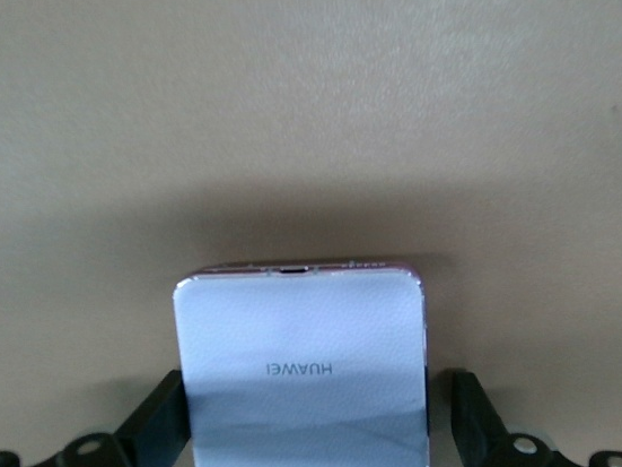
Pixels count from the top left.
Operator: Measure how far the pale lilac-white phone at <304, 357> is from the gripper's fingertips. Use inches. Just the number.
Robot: 1.7
